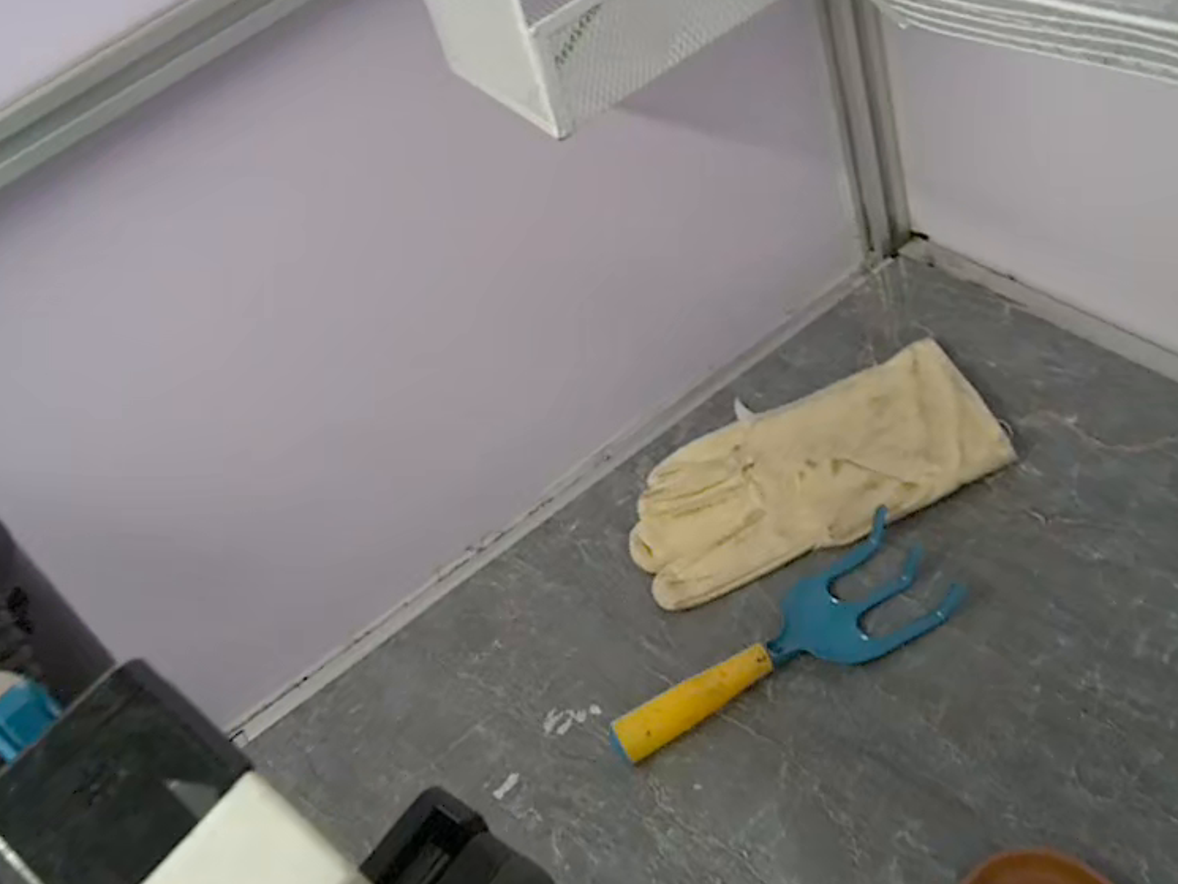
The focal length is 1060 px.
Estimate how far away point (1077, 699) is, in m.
0.554
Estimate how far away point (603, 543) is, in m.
0.753
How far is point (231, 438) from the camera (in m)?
0.701
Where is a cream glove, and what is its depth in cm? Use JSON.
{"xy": [764, 491], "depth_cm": 71.7}
